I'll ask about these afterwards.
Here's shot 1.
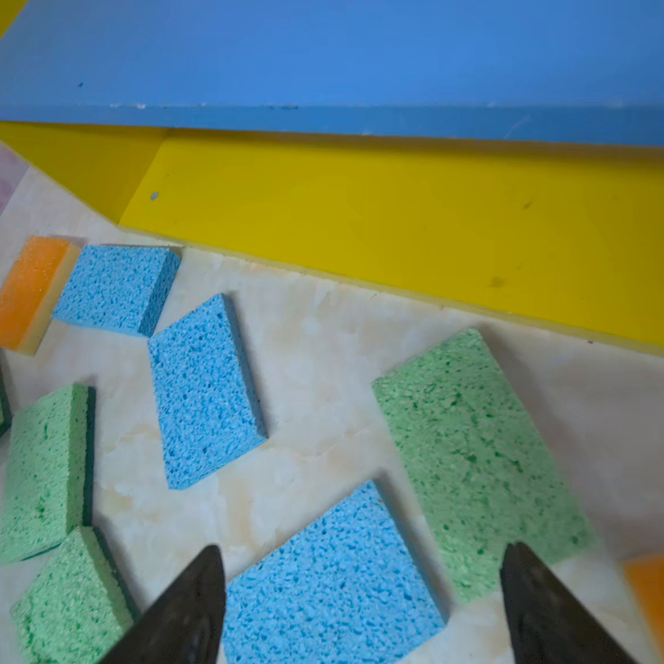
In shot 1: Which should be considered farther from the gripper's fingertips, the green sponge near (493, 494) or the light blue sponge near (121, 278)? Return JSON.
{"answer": "light blue sponge"}

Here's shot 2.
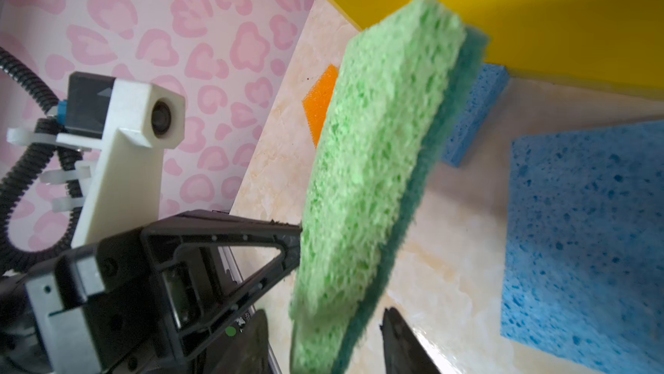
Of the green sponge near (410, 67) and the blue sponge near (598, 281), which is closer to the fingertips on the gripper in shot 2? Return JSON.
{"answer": "green sponge"}

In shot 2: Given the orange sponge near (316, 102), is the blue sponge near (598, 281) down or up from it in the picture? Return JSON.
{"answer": "down"}

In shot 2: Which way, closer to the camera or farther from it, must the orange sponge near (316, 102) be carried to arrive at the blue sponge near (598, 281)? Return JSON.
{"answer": "closer"}

